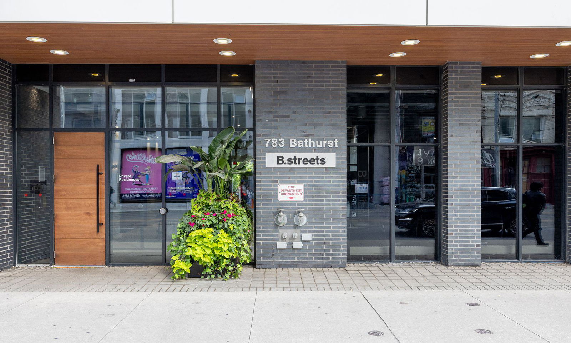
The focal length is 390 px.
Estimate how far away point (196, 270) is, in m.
6.402
